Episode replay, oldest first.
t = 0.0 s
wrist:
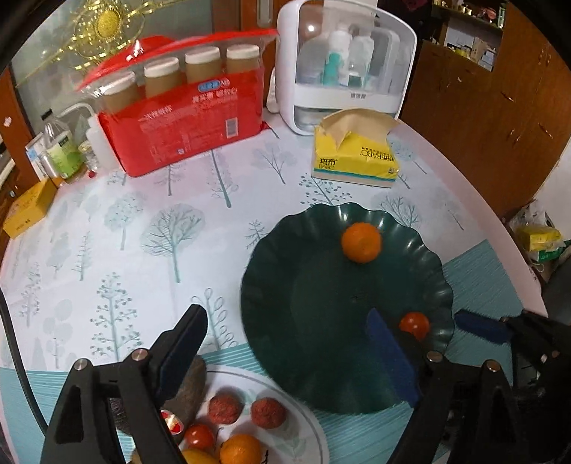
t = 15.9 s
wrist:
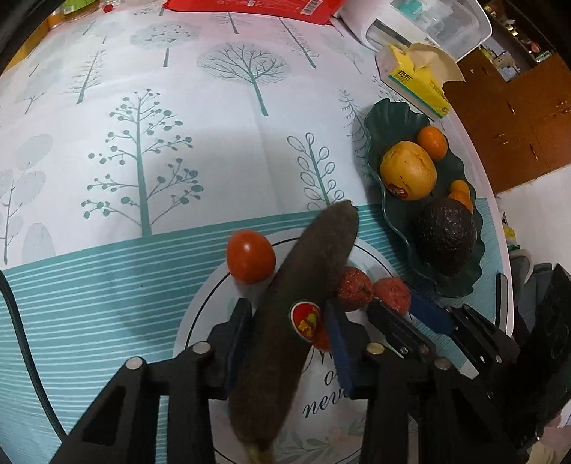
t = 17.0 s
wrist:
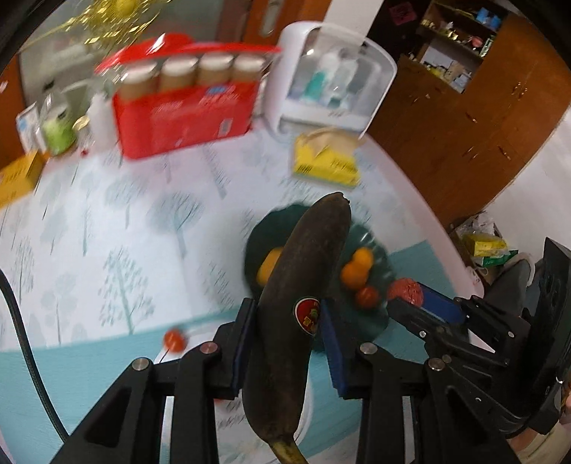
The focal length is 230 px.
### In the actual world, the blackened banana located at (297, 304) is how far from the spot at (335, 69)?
54.8 cm

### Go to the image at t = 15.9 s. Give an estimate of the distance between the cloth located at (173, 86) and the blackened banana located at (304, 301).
19.0 cm

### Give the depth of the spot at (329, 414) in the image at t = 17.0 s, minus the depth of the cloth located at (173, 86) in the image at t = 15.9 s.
7.6 cm

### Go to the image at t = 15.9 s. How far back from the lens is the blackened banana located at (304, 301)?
10.7 cm

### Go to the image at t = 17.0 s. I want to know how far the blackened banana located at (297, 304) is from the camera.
10.5 cm

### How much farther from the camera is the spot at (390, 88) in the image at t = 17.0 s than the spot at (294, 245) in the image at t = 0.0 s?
140.1 cm

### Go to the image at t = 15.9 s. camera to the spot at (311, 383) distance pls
12.9 cm

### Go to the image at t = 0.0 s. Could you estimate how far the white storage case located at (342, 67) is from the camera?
35.3 cm

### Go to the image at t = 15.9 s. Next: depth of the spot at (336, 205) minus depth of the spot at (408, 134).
-11.8 cm

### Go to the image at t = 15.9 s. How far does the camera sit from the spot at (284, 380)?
9.0 cm

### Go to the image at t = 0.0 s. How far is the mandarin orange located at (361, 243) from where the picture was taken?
24.6 cm

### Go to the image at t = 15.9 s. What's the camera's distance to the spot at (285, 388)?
8.9 cm

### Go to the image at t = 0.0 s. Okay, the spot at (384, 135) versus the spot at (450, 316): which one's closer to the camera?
the spot at (450, 316)

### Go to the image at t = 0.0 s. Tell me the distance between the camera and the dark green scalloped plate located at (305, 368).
18.2 cm

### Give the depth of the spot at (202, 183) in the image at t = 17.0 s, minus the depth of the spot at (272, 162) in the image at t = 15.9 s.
21.6 cm

